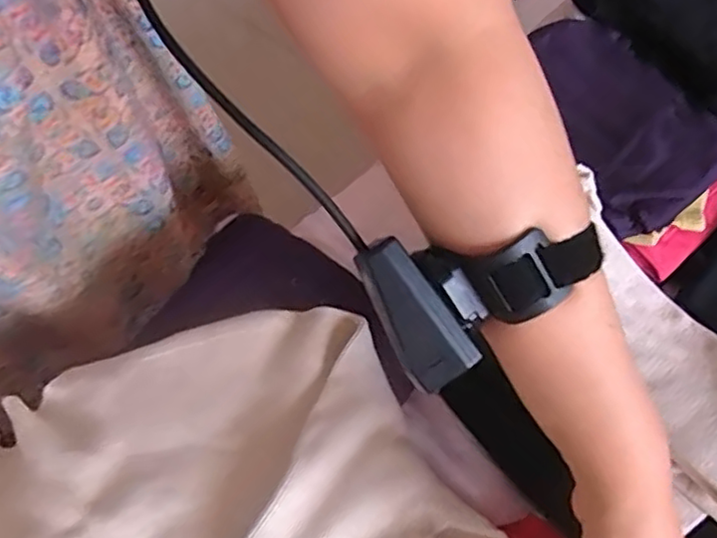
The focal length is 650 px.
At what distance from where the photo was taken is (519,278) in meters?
0.266

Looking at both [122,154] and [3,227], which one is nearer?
[3,227]

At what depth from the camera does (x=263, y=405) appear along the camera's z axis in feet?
1.566

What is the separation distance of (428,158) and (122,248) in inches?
19.53

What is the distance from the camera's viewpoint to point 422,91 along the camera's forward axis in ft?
0.828

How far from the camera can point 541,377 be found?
0.292 m

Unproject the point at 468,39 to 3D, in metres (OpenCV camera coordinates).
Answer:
(0.042, -0.088, 0.239)

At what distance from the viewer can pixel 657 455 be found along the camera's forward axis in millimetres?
293

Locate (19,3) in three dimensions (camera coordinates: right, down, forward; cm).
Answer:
(-23.2, -18.9, 49.8)

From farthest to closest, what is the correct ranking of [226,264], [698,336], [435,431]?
[226,264], [435,431], [698,336]

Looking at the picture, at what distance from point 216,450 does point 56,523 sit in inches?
3.55

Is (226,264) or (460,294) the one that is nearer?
(460,294)

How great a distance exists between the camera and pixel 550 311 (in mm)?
275

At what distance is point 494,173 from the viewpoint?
25.8 cm

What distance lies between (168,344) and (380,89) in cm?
31.1

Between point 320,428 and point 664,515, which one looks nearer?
point 664,515

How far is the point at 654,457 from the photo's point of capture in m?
0.290

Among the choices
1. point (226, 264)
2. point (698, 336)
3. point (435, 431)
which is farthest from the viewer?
point (226, 264)

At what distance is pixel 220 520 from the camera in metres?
0.430

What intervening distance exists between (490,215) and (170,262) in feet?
1.676

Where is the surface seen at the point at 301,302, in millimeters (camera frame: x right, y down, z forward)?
(-40, 24, 530)

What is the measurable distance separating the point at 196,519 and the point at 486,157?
29.6 centimetres

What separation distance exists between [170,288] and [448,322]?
505mm
